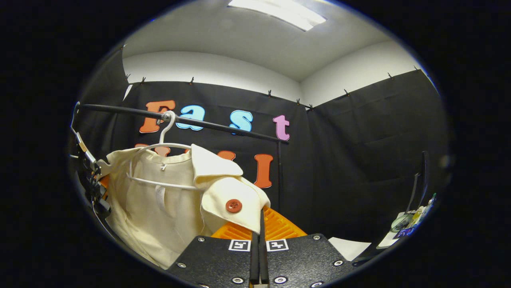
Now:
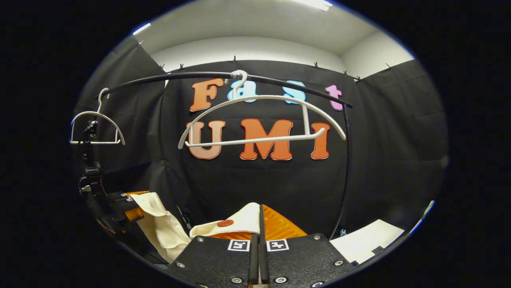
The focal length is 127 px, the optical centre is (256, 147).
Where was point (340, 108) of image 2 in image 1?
[286, 138]
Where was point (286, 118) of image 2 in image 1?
[229, 149]
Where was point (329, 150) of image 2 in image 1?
[272, 180]
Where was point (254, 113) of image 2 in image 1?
[198, 142]
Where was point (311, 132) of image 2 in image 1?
[254, 163]
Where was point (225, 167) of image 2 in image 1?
hidden
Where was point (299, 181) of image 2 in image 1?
hidden
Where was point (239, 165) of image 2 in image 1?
hidden
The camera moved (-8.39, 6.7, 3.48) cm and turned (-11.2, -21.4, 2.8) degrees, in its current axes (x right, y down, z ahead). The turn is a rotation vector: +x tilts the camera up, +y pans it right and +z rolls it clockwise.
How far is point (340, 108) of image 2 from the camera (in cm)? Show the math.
Same point in image 1: (286, 138)
Lens distortion: too large to triangulate
Estimated depth: about 94.6 cm
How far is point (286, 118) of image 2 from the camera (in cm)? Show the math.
Same point in image 1: (229, 149)
Lens distortion: too large to triangulate
Estimated depth: about 91.8 cm
